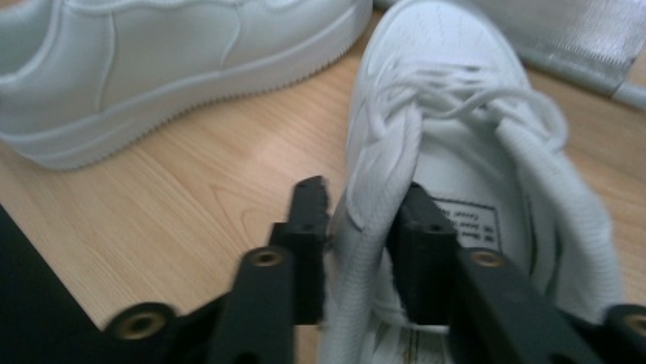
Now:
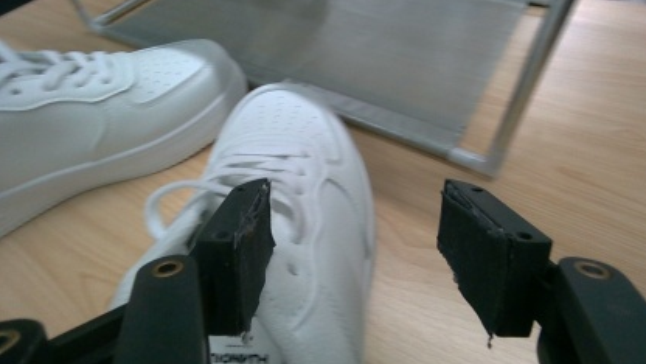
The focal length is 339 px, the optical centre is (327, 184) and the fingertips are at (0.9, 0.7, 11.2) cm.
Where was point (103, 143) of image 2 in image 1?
[234, 51]
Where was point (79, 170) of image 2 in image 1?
[206, 79]
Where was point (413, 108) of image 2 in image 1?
[566, 36]
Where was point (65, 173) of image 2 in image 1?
[194, 82]
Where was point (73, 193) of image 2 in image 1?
[194, 105]
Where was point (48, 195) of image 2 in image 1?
[173, 104]
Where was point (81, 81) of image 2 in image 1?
out of view
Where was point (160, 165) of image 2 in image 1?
[281, 82]
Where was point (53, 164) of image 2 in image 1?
[185, 70]
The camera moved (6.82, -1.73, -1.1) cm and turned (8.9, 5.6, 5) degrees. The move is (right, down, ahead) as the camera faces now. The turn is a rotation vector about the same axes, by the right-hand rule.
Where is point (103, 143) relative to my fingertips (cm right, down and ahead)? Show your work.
Same point in image 1: (234, 51)
Lens distortion: small
With the camera's turn undone = (234, 51) rotated by (-8.9, -5.6, -5) degrees = (193, 115)
Parallax in x = 193 - 103 = 90 px
Pixels from centre = 193 - 327 = -134 px
Depth = (focal length × move right - pixels from centre × move ahead) / parallax = (339 × 6.82 - (-134) × (-1.1)) / 90 = (2311.98 - 147.4) / 90 = 2164.58 / 90 = 24.1 cm
Right of the camera = (x - centre x) × depth / focal length = (103 - 327) × 24.1 / 339 = -15.9 cm
Down from the camera = (y - centre y) × depth / focal length = (143 - 184) × 24.1 / 339 = -2.9 cm
Offset = (right, down, depth) - fingertips = (-15.9, -2.9, 24.1) - (0.9, 0.7, 11.2) = (-16.8, -3.6, 12.9) cm
Between the fingers? no
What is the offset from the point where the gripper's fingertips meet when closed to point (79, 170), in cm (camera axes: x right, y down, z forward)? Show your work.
Same point in image 1: (206, 79)
Lens distortion: small
With the camera's turn undone = (206, 79) rotated by (-8.9, -5.6, -5) degrees = (165, 144)
Parallax in x = 165 - 79 = 86 px
Pixels from centre = 165 - 327 = -162 px
Depth = (focal length × move right - pixels from centre × move ahead) / parallax = (339 × 6.82 - (-162) × (-1.1)) / 86 = (2311.98 - 178.2) / 86 = 2133.78 / 86 = 24.8 cm
Right of the camera ≈ -18.3 cm
Down from the camera ≈ -1.1 cm
Offset = (right, down, depth) - fingertips = (-18.3, -1.1, 24.8) - (0.9, 0.7, 11.2) = (-19.2, -1.8, 13.6) cm
Between the fingers? no
